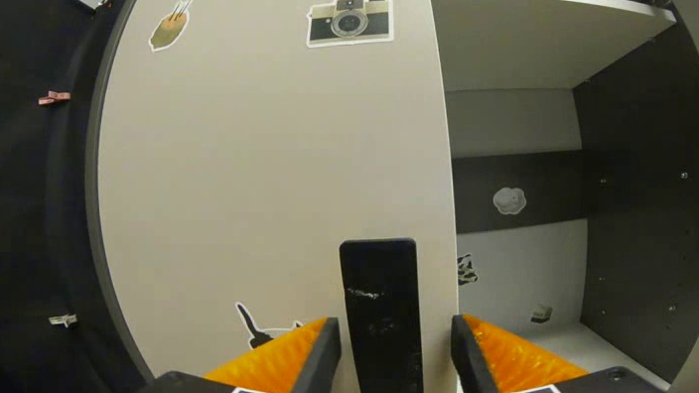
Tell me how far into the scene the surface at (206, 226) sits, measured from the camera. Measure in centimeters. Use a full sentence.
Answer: The estimated depth of the surface at (206, 226) from the camera is 17.6 centimeters.
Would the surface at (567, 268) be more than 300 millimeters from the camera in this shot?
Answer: Yes
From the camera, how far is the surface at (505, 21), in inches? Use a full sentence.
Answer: Relative to the camera, the surface at (505, 21) sits at a depth of 8.4 inches.
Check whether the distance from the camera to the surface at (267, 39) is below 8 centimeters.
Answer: No
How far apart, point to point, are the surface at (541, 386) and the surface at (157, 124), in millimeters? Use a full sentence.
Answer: The actual distance between the surface at (541, 386) and the surface at (157, 124) is close to 247 millimeters.
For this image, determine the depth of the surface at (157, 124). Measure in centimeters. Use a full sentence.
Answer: The range from the camera to the surface at (157, 124) is 18.1 centimeters.
